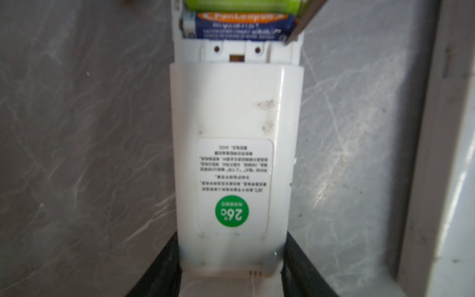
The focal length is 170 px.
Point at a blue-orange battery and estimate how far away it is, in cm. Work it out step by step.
Location: (215, 26)
Edge pixels: (182, 24), (293, 27)
Span in the image = sqrt((293 - 182)^2 + (27 - 24)^2) = 111 px
Real span ≈ 4.1 cm
Distance = focal length * real span / span in the image = 170 * 4.1 / 111 = 6.3 cm
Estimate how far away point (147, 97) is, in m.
0.091
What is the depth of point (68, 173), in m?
0.111
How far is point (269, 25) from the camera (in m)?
0.062
